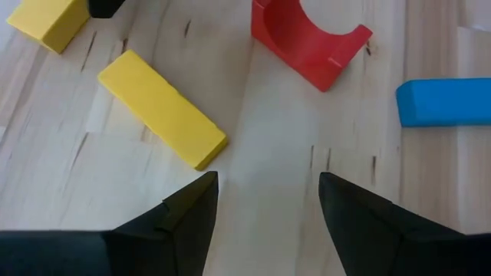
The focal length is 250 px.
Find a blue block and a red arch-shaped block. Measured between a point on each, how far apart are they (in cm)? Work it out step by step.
Blue block: pixel (445, 103), depth ≈ 13.7 cm
Red arch-shaped block: pixel (307, 43), depth ≈ 14.6 cm
Difference across the image ≈ 8.4 cm
Depth difference = 14.6 - 13.7 = 0.9 cm
Total distance = sqrt(difference across the image^2 + depth difference^2) = sqrt(8.4^2 + 0.9^2) = 8.4 cm
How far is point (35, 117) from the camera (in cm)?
14.3
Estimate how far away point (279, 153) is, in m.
0.14
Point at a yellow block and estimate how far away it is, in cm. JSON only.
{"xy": [161, 107], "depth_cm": 13.3}
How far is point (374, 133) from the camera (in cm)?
14.8
